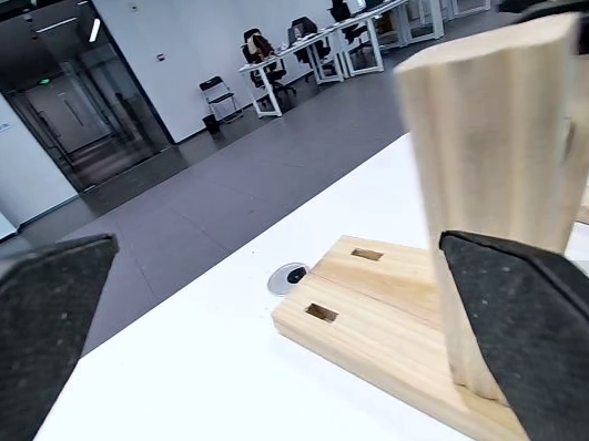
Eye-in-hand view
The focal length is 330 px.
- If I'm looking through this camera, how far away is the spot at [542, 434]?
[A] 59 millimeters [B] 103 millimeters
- A
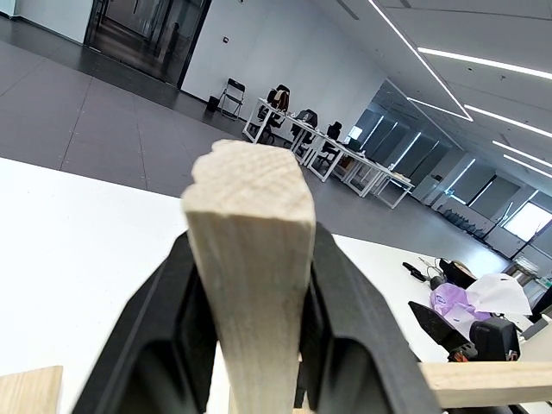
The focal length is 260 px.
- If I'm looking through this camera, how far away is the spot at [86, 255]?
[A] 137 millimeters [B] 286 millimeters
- B
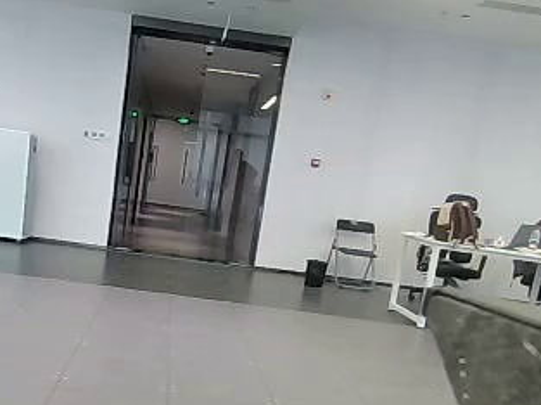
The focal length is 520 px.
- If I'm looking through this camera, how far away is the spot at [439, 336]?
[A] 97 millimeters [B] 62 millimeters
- A
